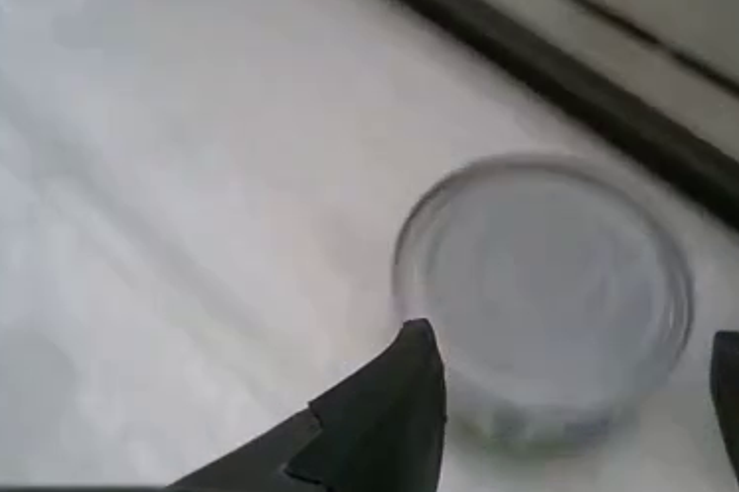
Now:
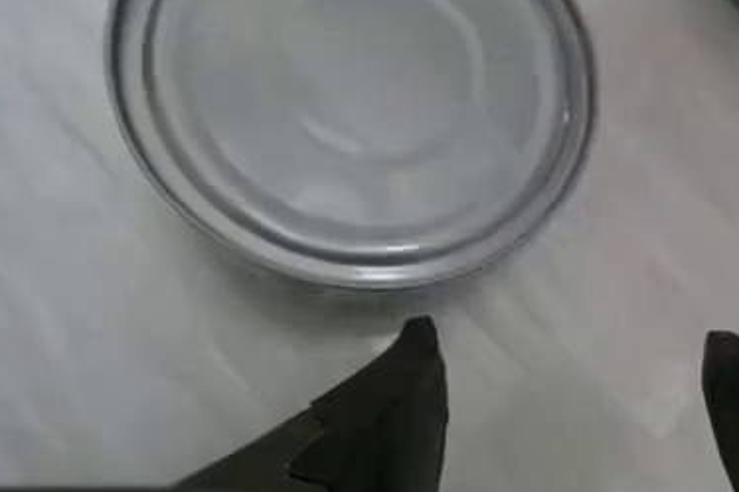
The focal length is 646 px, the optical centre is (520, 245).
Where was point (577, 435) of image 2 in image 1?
out of view
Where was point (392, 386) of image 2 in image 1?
on the gripper
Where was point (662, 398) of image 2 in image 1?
out of view
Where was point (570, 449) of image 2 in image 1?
out of view
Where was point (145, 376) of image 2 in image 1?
out of view
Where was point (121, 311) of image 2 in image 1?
out of view
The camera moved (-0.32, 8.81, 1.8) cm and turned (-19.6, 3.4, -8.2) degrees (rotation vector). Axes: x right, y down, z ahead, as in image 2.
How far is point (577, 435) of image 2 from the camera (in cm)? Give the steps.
In image 1: out of view, so can't triangulate
Estimated depth ≈ 14.7 cm
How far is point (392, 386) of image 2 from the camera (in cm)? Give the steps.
In image 1: it moves with the camera, so can't triangulate
Estimated depth ≈ 8.3 cm
